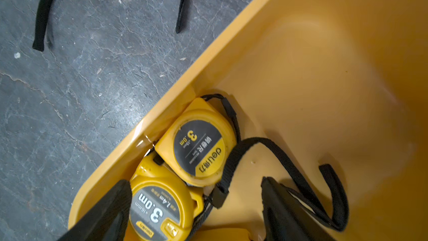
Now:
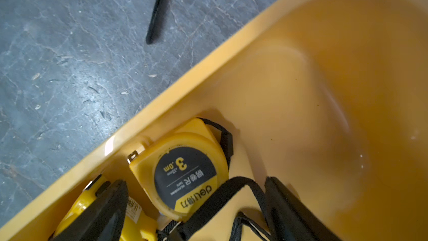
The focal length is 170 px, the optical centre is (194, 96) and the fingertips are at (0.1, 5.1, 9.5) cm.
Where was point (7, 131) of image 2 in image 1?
[80, 115]
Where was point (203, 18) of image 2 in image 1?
[220, 5]
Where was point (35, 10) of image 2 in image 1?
[97, 23]
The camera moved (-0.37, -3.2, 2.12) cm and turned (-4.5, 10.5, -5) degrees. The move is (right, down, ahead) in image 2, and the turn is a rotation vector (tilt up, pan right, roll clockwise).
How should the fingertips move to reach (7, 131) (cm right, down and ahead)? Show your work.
Match in image 1: (80, 115)
Lens distortion: small
With the camera's turn undone = (80, 115) rotated by (4.5, -10.5, 5) degrees = (28, 90)
Parallax in y = 90 − 131 = -41 px
Pixels from centre = 90 − 96 = -6 px
Depth = (focal length × move down − pixels from centre × move ahead) / parallax = (170 × (-3.2) − (-6) × 2.12) / (-41) = (-544 − (-12.72)) / (-41) = -531.28 / (-41) = 13.0 cm
Right of the camera ≈ -14.4 cm
Down from the camera ≈ 2.5 cm
Offset = (right, down, depth) − fingertips = (-14.4, 2.5, 13.0) − (0.1, 5.1, 9.5) = (-14.5, -2.6, 3.5) cm
Would closing now pinch that exact spot? no
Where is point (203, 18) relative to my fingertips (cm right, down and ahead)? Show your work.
Match in image 1: (220, 5)
Lens distortion: small
With the camera's turn undone = (220, 5) rotated by (4.5, -10.5, 5) degrees = (198, -10)
Parallax in y = -10 − 18 = -28 px
Pixels from centre = -10 − 96 = -106 px
Depth = (focal length × move down − pixels from centre × move ahead) / parallax = (170 × (-3.2) − (-106) × 2.12) / (-28) = (-544 − (-224.72)) / (-28) = -319.28 / (-28) = 11.4 cm
Right of the camera ≈ 0.6 cm
Down from the camera ≈ -4.9 cm
Offset = (right, down, depth) − fingertips = (0.6, -4.9, 11.4) − (0.1, 5.1, 9.5) = (0.5, -10.0, 1.9) cm
Would closing now pinch that exact spot? no
